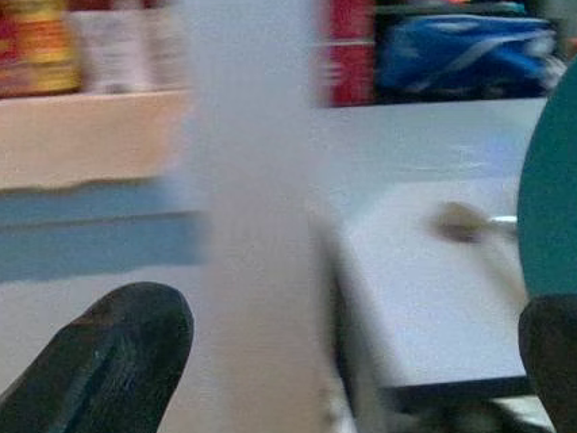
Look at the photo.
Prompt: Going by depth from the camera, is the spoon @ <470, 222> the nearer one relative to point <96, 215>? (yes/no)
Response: No.

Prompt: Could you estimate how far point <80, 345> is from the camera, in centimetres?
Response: 7.3 centimetres.

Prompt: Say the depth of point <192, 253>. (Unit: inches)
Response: 15.7 inches.

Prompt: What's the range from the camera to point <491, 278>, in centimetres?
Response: 41.8 centimetres.

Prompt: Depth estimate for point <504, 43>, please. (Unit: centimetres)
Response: 93.4 centimetres.

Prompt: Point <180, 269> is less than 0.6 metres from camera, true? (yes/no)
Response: Yes.

